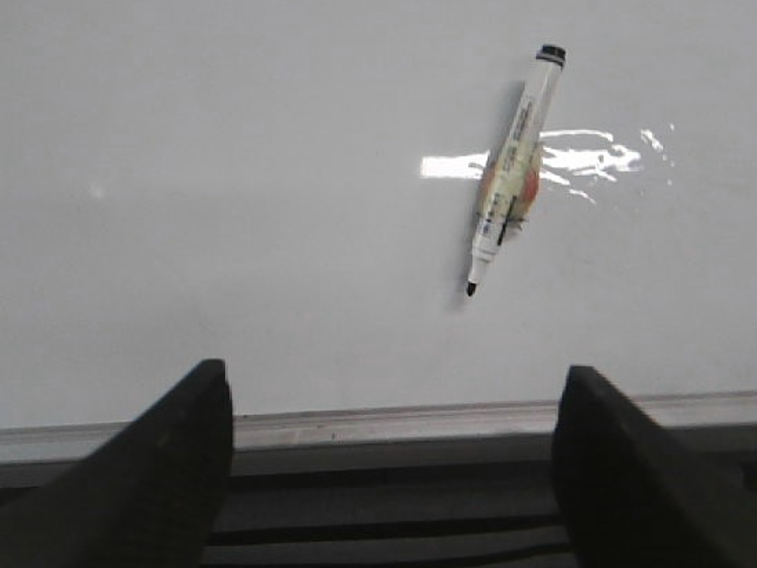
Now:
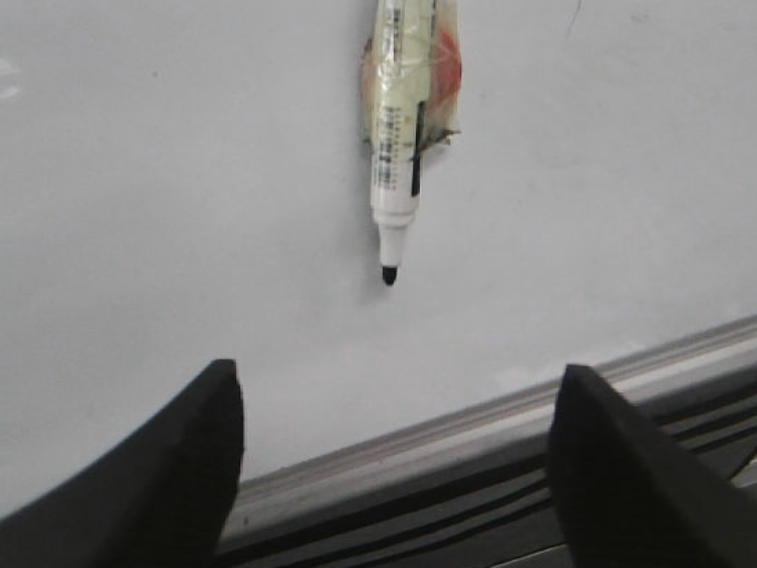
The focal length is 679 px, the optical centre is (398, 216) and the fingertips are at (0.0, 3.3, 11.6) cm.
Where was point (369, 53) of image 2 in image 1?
[493, 168]
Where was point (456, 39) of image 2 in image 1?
[538, 175]
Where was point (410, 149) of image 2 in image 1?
[503, 218]
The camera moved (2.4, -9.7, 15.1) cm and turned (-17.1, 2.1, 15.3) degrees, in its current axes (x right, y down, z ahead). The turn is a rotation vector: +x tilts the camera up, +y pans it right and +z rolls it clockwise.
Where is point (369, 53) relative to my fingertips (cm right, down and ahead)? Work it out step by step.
Match in image 1: (493, 168)
Lens distortion: small
Corrected for the turn = (493, 168) rotated by (17.1, -2.1, -15.3) degrees = (428, -66)
Parallax in y = -66 - 53 = -119 px
Pixels from centre = -66 - 216 = -282 px
Depth = (focal length * move down - pixels from centre * move ahead) / parallax = (679 * (-9.7) - (-282) * 15.1) / (-119) = (-6586.3 - (-4258.2)) / (-119) = -2328.1 / (-119) = 19.6 cm
Right of the camera = (x - centre x) * depth / focal length = (369 - 398) * 19.6 / 679 = -0.8 cm
Down from the camera = (y - centre y) * depth / focal length = (53 - 216) * 19.6 / 679 = -4.7 cm
From the fingertips = (right, down, depth) - fingertips = (-0.8, -4.7, 19.6) - (0.0, 3.3, 11.6) = (-0.8, -8.0, 8.0) cm
Would closing now pinch that exact spot? no
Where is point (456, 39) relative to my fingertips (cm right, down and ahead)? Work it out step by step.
Match in image 1: (538, 175)
Lens distortion: small
Corrected for the turn = (538, 175) rotated by (17.1, -2.1, -15.3) degrees = (477, -71)
Parallax in y = -71 - 39 = -110 px
Pixels from centre = -71 - 216 = -287 px
Depth = (focal length * move down - pixels from centre * move ahead) / parallax = (679 * (-9.7) - (-287) * 15.1) / (-110) = (-6586.3 - (-4333.7)) / (-110) = -2252.6 / (-110) = 20.5 cm
Right of the camera = (x - centre x) * depth / focal length = (456 - 398) * 20.5 / 679 = 1.8 cm
Down from the camera = (y - centre y) * depth / focal length = (39 - 216) * 20.5 / 679 = -5.3 cm
From the fingertips = (right, down, depth) - fingertips = (1.8, -5.3, 20.5) - (0.0, 3.3, 11.6) = (1.8, -8.6, 8.9) cm
Would closing now pinch that exact spot? no
